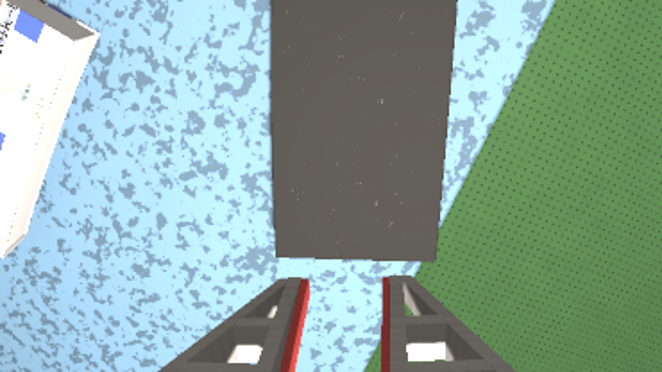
Tell me if the box seen at (362,65) is farther away than the spot at (559,13).
Options: Yes | No
Answer:
No
how far apart the box seen at (362,65) and the spot at (140,102)
Options: 146 mm | 308 mm
Answer:
146 mm
Estimate the depth separation of the spot at (573,25) relative to the spot at (140,102).
Options: 308 mm | 648 mm
Answer:
648 mm
Along the optical axis, what's the offset from the spot at (365,294) to the spot at (634,233)?
Options: 755 mm | 3137 mm | 1539 mm
Answer:
755 mm
